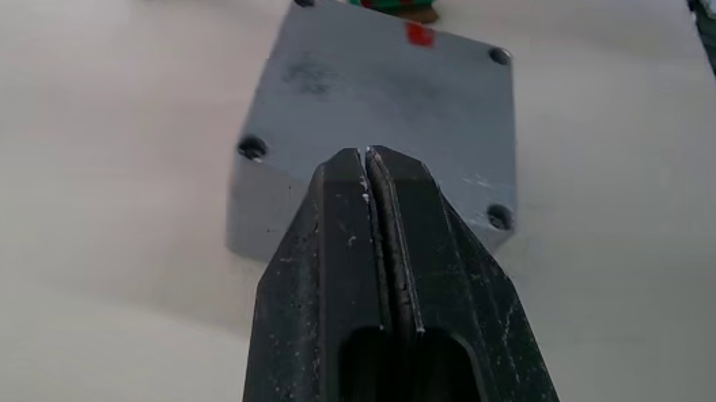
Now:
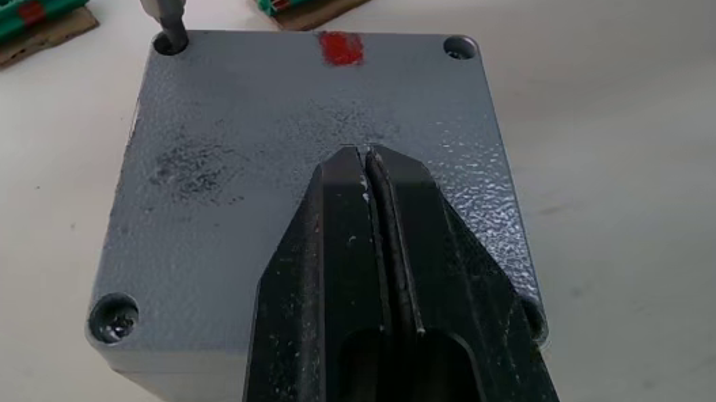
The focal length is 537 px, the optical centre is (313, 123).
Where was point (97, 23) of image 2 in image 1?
out of view
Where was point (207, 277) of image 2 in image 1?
[311, 139]
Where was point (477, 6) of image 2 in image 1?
[514, 48]
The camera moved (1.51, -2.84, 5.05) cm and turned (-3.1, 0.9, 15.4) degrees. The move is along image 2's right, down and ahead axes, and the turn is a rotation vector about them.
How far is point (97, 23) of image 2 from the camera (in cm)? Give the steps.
In image 1: out of view, so can't triangulate
Depth ≈ 19.1 cm
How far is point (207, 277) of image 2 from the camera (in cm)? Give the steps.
In image 1: (311, 139)
Lens distortion: small
With the camera's turn undone = (311, 139) rotated by (3.1, -0.9, -15.4) degrees = (303, 111)
Shift in y = 111 − 277 = -166 px
Pixels from centre = 111 − 123 = -12 px
Depth = (focal length × move down − pixels from centre × move ahead) / shift = (537 × (-2.84) − (-12) × 5.05) / (-166) = (-1525.08 − (-60.6)) / (-166) = -1464.48 / (-166) = 8.8 cm
